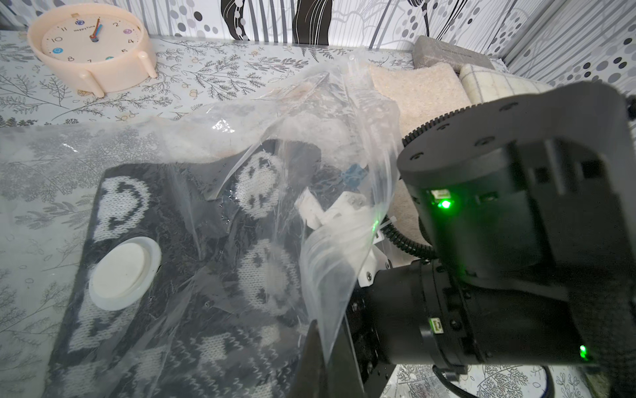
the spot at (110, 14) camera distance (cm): 32
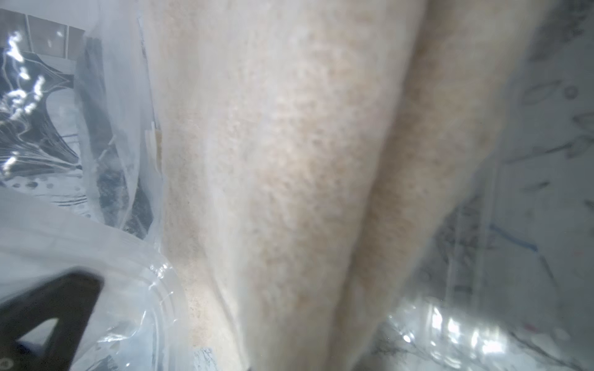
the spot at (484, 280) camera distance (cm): 8
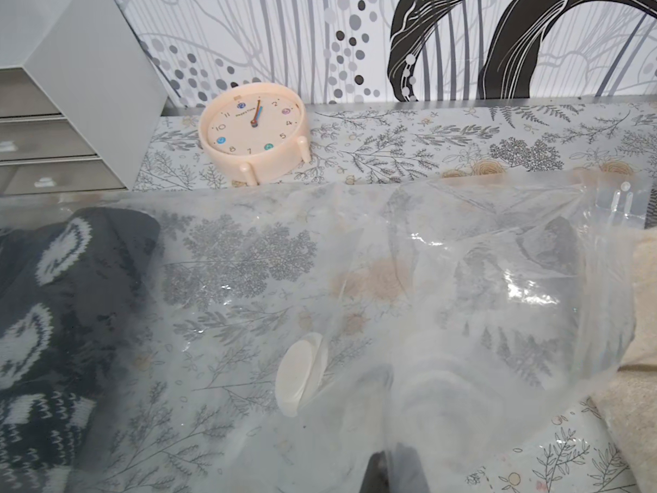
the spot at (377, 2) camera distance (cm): 43
